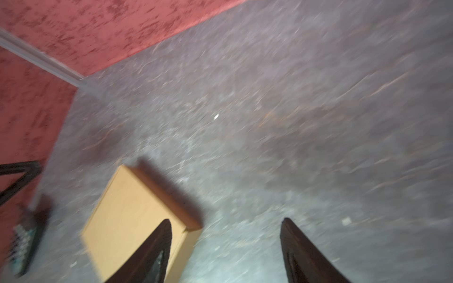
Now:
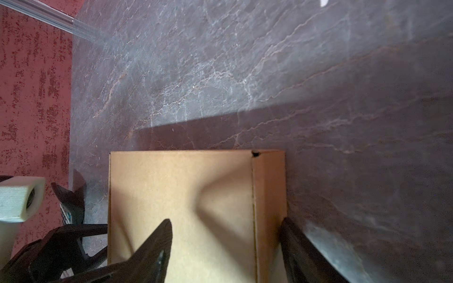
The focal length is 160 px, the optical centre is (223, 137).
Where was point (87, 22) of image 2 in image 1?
[97, 85]
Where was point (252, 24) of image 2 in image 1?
[194, 117]
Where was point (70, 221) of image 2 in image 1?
[30, 237]
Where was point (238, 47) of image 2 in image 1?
[188, 125]
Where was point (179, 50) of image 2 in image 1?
[161, 119]
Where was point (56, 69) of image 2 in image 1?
[53, 109]
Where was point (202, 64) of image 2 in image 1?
[171, 128]
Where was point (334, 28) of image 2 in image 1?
[217, 126]
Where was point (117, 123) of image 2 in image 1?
[107, 154]
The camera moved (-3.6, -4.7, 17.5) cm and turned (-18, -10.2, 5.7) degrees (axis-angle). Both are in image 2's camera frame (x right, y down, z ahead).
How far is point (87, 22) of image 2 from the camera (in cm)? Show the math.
Match in image 1: (97, 85)
Lens distortion: small, but non-square pixels can throw off triangulation
Depth by eye ≈ 40.4 cm
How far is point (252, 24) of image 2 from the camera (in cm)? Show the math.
Match in image 1: (194, 117)
Lens distortion: small, but non-square pixels can throw off triangulation
Depth by eye ≈ 13.3 cm
